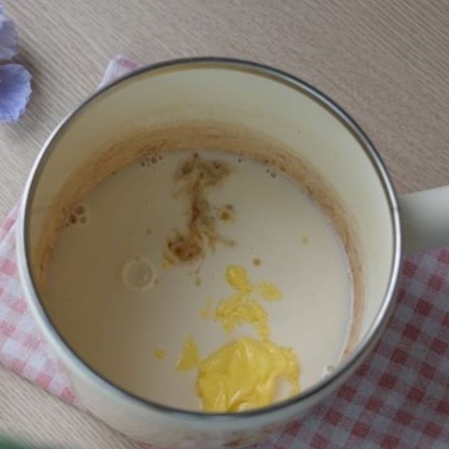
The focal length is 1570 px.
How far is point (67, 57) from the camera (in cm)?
75.7
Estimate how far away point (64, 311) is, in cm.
69.5
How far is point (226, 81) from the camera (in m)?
0.682
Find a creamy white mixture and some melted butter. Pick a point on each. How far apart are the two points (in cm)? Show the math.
Creamy white mixture: pixel (172, 300), depth ≈ 70.4 cm
Melted butter: pixel (246, 375), depth ≈ 68.9 cm
Offset in the image plane ≈ 4.6 cm
Depth offset = 70.4 - 68.9 = 1.5 cm
Total distance = sqrt(offset in the image plane^2 + depth offset^2) = sqrt(4.6^2 + 1.5^2) = 4.8 cm
